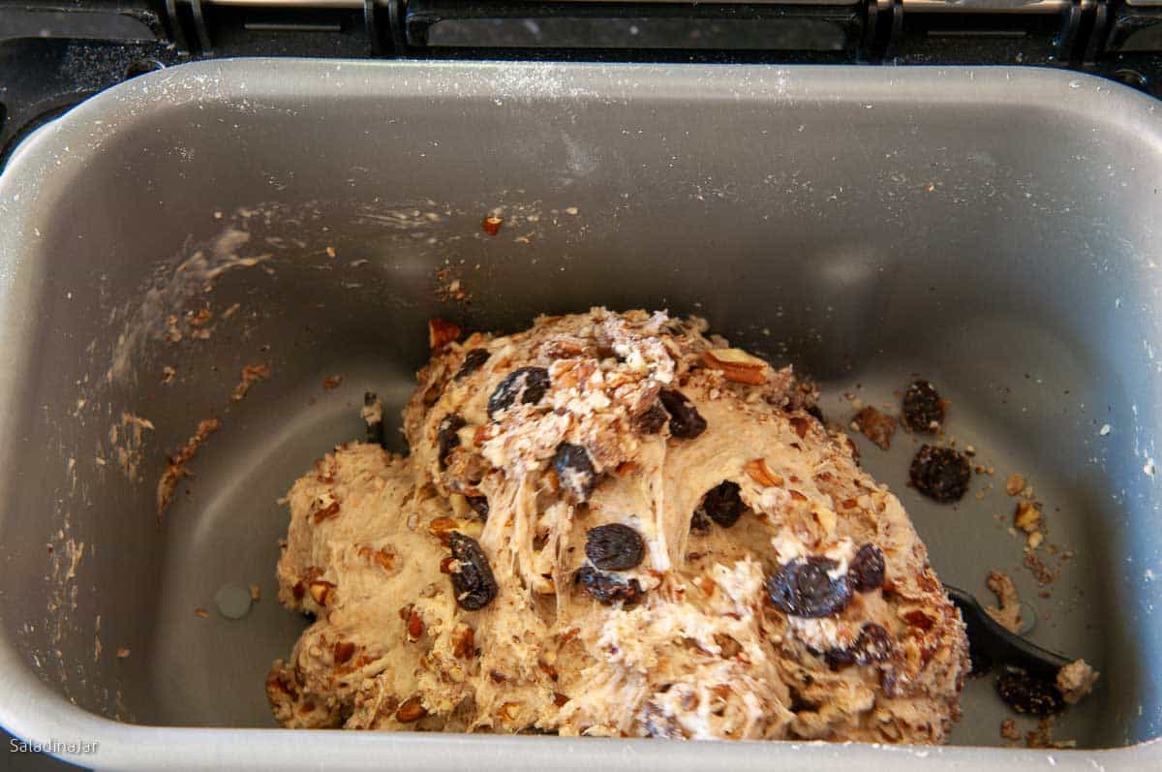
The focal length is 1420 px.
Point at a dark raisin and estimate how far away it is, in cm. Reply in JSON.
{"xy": [809, 588], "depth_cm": 25.1}
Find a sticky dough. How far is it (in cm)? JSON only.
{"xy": [539, 558], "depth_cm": 25.6}
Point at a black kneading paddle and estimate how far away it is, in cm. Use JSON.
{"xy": [1001, 642], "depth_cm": 27.8}
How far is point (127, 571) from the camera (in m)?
0.27
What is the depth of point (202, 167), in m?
0.27
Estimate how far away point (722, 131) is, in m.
0.27
